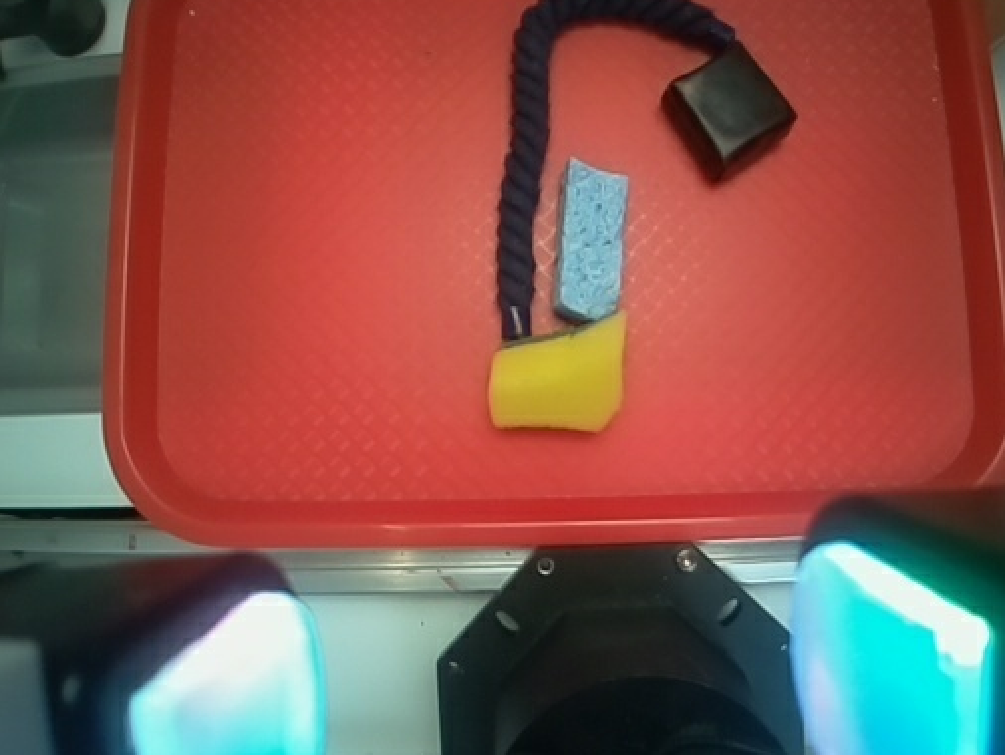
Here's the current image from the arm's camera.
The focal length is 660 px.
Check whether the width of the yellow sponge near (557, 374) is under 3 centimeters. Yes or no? No
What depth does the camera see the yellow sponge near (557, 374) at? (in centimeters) Roughly 28.8 centimeters.
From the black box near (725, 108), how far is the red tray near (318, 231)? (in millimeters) I'd say 196 millimeters.
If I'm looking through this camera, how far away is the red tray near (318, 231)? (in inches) The red tray near (318, 231) sits about 11.9 inches away.
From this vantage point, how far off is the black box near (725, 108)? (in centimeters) Its depth is about 29.3 centimeters.
